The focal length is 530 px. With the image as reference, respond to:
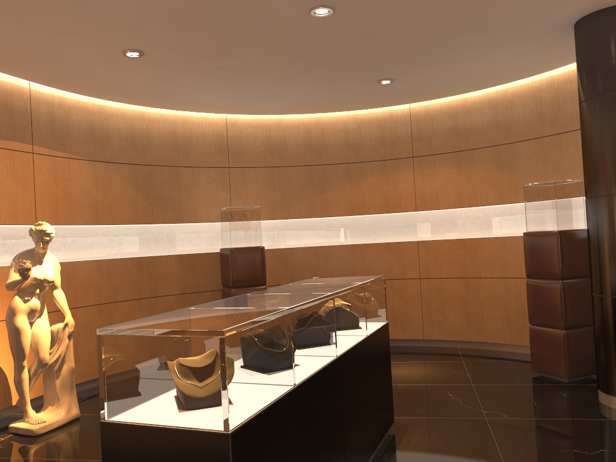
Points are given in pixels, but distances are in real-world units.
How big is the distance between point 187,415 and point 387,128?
603 cm

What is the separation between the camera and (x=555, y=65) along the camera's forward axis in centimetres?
589

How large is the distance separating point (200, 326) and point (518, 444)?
9.30 ft

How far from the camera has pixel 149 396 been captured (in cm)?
208

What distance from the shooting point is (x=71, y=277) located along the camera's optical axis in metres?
5.87

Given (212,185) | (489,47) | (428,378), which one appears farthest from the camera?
(212,185)

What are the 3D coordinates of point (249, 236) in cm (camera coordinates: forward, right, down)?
(656, -71, 7)

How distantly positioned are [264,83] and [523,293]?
13.0ft

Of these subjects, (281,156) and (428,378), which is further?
(281,156)

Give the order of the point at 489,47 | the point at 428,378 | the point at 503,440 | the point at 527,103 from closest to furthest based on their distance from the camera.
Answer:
1. the point at 503,440
2. the point at 489,47
3. the point at 428,378
4. the point at 527,103

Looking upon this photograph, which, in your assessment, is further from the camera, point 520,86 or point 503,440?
point 520,86

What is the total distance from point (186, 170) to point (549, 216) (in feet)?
14.5

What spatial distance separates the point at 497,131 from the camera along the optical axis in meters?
6.70

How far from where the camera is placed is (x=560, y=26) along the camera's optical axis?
4.74m

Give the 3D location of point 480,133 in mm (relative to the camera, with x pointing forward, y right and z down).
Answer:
(6845, 2212, -1247)

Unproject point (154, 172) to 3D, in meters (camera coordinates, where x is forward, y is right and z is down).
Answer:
(6.78, -1.95, -0.75)

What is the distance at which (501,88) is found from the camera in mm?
6647

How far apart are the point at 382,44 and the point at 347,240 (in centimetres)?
321

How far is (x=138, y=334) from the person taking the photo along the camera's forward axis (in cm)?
210

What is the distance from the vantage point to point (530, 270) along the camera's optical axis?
5.55 meters

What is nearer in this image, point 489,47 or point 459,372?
point 489,47

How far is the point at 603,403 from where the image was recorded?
180 inches

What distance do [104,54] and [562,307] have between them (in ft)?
16.2
